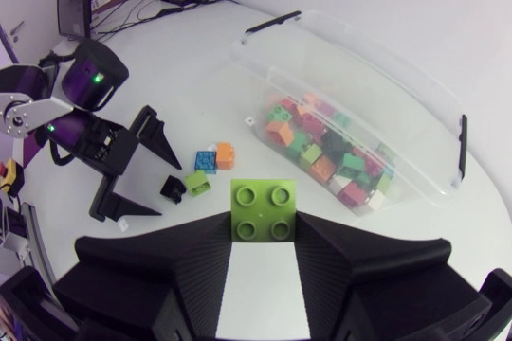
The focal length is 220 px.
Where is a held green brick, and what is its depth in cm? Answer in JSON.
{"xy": [266, 208], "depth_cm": 9.5}
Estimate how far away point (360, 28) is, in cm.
45.4
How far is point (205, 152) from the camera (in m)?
0.325
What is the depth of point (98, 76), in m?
0.139
